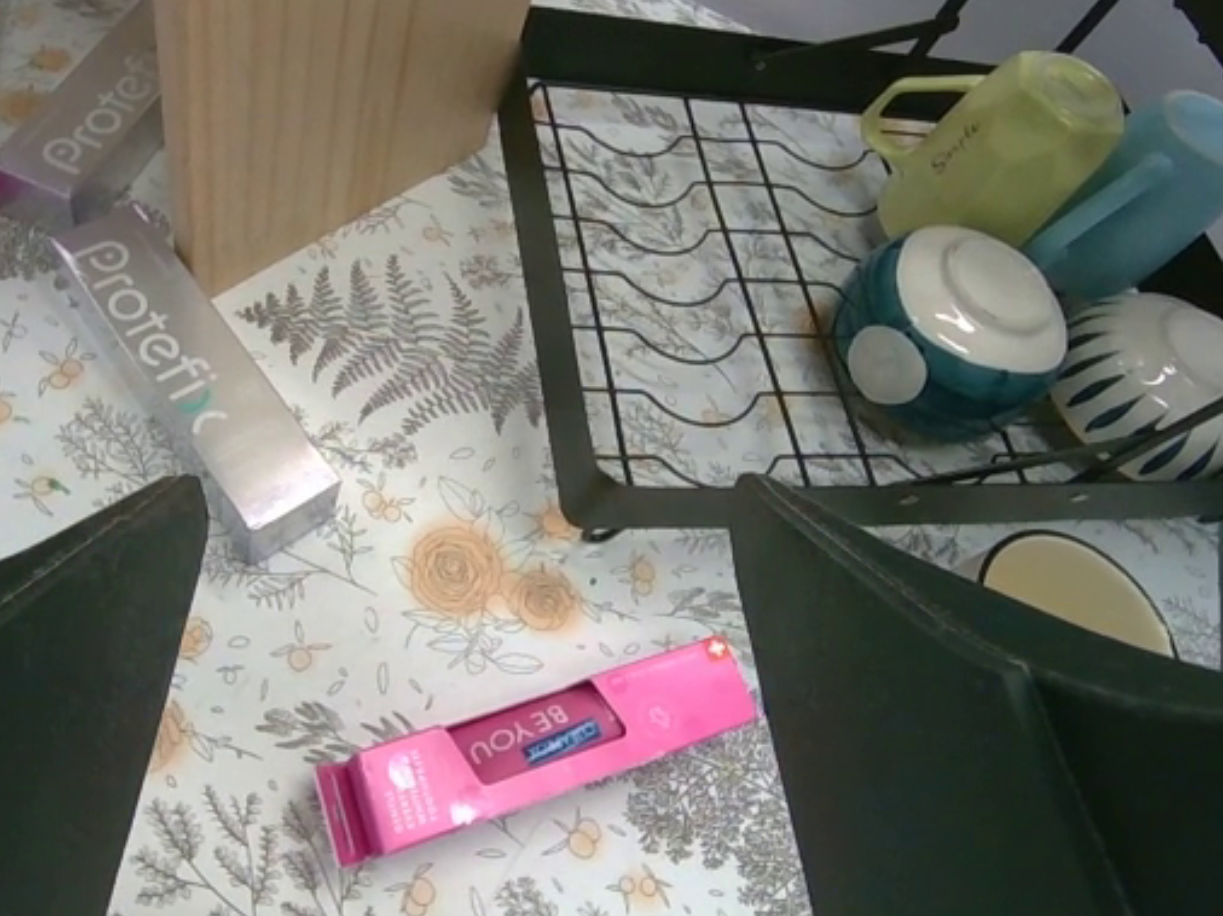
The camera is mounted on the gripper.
<question>Before grasping, the arm should get the silver box located at (172, 346) into the image centre. Should the camera yaw left or right?</question>
<answer>left</answer>
<question>Where would you grab the silver box located at (172, 346), its left or right side, to pull it in toward the middle of the image?</question>
<answer>right</answer>
